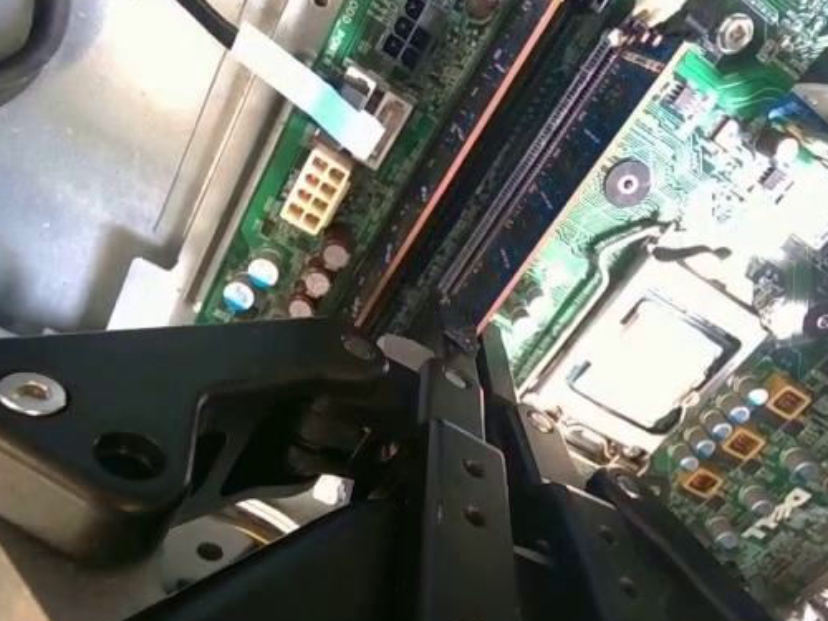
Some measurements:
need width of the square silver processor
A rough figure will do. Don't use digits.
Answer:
six centimetres
